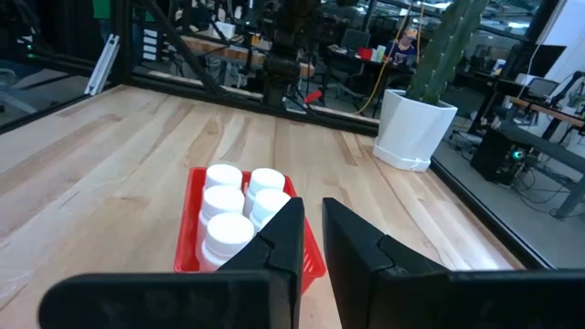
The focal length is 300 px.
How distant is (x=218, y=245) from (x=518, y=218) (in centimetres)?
292.9

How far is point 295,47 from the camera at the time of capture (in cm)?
66.2

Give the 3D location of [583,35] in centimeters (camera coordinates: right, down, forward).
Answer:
(320.5, -140.6, 321.7)

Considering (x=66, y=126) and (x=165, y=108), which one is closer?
(x=66, y=126)

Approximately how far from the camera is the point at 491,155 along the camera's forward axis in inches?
118.22

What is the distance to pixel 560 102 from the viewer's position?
2846 mm

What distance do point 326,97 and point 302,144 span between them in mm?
3070

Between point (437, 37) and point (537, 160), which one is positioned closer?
point (437, 37)

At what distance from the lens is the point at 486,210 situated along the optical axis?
1.619ft

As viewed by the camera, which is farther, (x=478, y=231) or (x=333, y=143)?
(x=333, y=143)

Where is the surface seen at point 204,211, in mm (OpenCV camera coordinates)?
(-74, 41, 256)

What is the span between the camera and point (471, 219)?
1.610ft

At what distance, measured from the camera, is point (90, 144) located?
43.7 centimetres

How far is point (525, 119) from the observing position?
3.002 m

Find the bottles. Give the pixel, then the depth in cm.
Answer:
(232,206), 25.8 cm

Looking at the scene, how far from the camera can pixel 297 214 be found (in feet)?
0.291

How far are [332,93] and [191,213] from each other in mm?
3522

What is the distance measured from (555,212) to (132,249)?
3.464 metres
